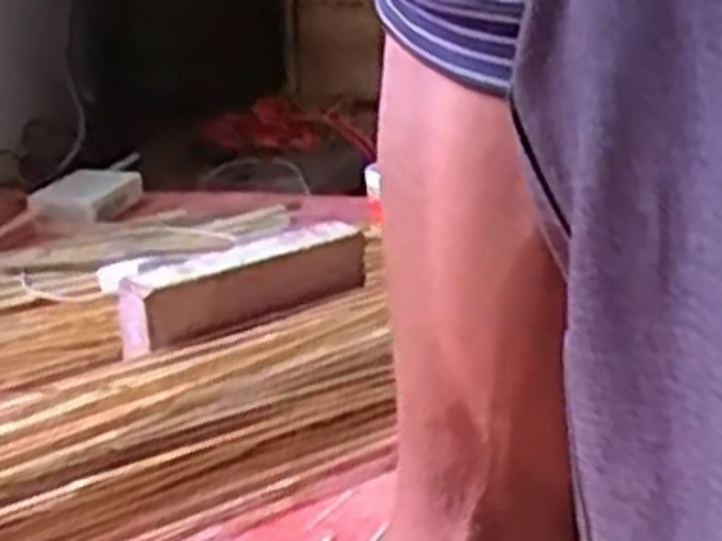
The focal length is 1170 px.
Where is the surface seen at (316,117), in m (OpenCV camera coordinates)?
(-0.075, -0.261, 1.993)

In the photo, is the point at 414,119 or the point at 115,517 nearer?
the point at 414,119

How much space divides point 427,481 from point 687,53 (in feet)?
0.540

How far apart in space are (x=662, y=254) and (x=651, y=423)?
0.037m

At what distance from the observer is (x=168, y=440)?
2.798ft

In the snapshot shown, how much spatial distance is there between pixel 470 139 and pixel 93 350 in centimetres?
80.9

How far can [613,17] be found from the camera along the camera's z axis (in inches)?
7.03

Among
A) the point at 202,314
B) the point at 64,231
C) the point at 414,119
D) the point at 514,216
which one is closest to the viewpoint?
the point at 514,216

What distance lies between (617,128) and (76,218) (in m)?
1.326

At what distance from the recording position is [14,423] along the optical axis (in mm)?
857

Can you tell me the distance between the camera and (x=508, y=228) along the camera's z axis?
0.265 m

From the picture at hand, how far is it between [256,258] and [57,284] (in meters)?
0.336

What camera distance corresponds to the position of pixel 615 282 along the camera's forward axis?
0.200 meters

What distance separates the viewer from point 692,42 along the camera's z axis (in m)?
0.168

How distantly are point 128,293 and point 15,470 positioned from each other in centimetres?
18.9

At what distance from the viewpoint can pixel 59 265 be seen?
130.2cm

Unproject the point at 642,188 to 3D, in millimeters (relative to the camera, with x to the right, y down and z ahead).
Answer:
(45, -13, 185)

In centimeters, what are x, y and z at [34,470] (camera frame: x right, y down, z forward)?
(-22.1, 13.6, 80.7)

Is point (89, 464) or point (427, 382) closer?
point (427, 382)

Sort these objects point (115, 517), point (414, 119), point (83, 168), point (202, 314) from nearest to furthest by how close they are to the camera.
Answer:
point (414, 119)
point (115, 517)
point (202, 314)
point (83, 168)

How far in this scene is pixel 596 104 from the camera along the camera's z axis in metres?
0.187

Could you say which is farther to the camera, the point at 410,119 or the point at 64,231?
the point at 64,231

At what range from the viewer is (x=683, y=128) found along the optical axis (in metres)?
0.174
